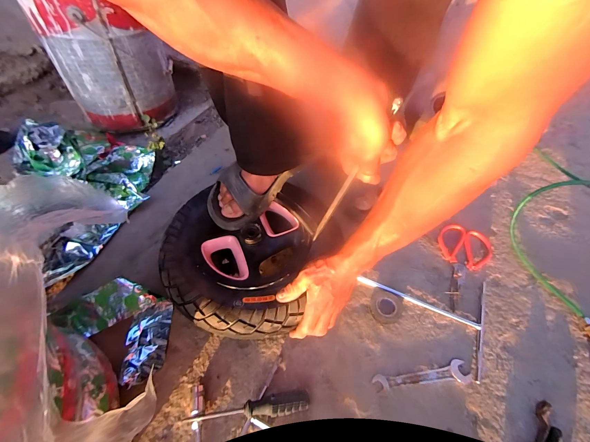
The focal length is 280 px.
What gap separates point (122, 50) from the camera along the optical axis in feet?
2.181

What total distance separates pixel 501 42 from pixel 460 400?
490 mm

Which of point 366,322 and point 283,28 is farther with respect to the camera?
point 366,322

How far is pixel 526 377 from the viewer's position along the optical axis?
1.465 ft

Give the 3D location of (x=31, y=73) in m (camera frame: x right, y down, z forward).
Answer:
(-0.892, -0.500, 0.933)

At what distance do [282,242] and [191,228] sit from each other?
6.85 inches

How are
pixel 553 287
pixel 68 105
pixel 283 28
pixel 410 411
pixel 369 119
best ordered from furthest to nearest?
pixel 68 105, pixel 553 287, pixel 410 411, pixel 369 119, pixel 283 28

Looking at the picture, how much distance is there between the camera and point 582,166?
0.759 meters

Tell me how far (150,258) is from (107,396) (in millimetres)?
259

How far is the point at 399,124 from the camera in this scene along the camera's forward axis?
327 mm

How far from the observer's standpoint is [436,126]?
261mm

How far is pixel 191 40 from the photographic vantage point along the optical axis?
0.809 ft

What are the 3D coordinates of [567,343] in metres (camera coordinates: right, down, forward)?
(0.477, 0.215, 0.482)

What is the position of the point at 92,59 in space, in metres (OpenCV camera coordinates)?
(-0.474, -0.378, 0.647)

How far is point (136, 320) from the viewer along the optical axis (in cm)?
50.2

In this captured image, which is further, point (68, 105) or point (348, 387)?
point (68, 105)

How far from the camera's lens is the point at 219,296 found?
17.25 inches

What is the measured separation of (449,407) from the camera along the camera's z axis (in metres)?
0.428

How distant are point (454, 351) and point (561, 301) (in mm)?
243

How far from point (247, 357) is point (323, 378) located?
0.130m

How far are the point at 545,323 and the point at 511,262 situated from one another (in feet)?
0.397

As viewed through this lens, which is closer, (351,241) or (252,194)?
(351,241)

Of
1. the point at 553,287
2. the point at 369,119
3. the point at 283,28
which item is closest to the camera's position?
the point at 283,28
